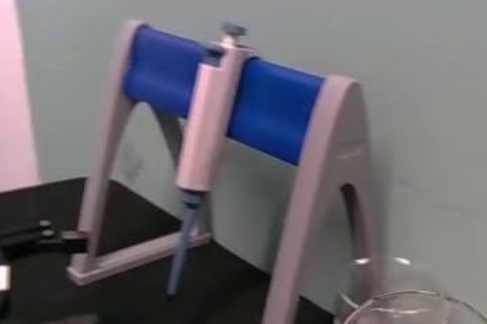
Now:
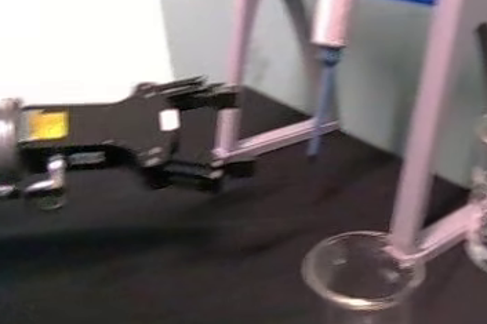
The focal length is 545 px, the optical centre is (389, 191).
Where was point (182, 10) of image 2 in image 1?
[52, 94]
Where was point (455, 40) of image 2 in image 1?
[316, 204]
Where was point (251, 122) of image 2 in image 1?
[116, 230]
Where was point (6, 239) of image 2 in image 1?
out of view
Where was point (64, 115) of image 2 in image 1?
out of view
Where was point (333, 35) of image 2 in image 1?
[197, 180]
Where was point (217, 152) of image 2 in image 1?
[71, 271]
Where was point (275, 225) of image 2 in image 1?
out of view
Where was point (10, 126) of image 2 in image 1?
out of view
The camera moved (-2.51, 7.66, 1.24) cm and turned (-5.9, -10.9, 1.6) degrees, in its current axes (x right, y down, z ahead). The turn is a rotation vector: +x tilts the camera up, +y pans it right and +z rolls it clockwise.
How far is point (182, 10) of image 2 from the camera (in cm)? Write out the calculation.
Same point in image 1: (52, 94)
Lens distortion: small
With the camera's turn undone = (52, 94) rotated by (5.9, 10.9, -1.6) degrees = (173, 54)
Parallax in y = 54 - 10 = 44 px
Pixels from centre = 54 - 191 = -137 px
Depth = (focal length × move down - pixels from centre × move ahead) / parallax = (545 × 7.66 - (-137) × 1.24) / 44 = (4174.7 - (-169.88)) / 44 = 4344.58 / 44 = 98.7 cm
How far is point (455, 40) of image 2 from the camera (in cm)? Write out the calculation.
Same point in image 1: (316, 204)
Lens distortion: small
With the camera's turn undone = (316, 204) rotated by (5.9, 10.9, -1.6) degrees = (420, 148)
Parallax in y = 148 - 40 = 108 px
Pixels from centre = 148 - 191 = -43 px
Depth = (focal length × move down - pixels from centre × move ahead) / parallax = (545 × 7.66 - (-43) × 1.24) / 108 = (4174.7 - (-53.32)) / 108 = 4228.02 / 108 = 39.1 cm
